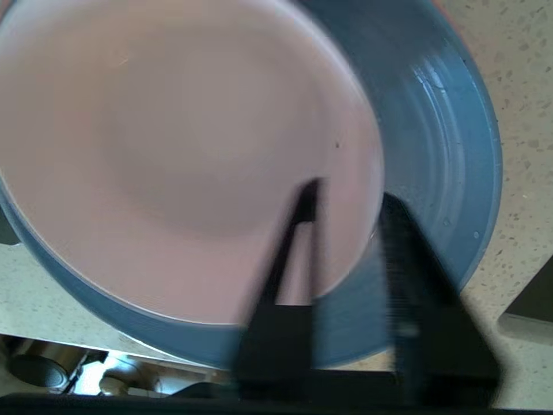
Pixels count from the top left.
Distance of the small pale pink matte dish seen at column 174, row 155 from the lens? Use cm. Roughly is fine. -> The small pale pink matte dish seen at column 174, row 155 appears at a camera distance of 18 centimetres.
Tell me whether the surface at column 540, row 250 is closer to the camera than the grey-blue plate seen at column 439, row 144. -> No.
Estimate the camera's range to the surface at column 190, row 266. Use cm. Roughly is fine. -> The surface at column 190, row 266 appears at a camera distance of 19 centimetres.
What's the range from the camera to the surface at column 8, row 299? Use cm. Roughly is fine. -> The camera is separated from the surface at column 8, row 299 by 25 centimetres.
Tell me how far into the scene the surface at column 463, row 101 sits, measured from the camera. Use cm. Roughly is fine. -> The camera is separated from the surface at column 463, row 101 by 14 centimetres.
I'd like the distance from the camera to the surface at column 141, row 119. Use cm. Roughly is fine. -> In camera coordinates, the surface at column 141, row 119 has a depth of 17 centimetres.
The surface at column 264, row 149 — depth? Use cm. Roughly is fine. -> The surface at column 264, row 149 has a depth from the camera of 17 centimetres.
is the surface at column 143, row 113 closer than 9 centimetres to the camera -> No.
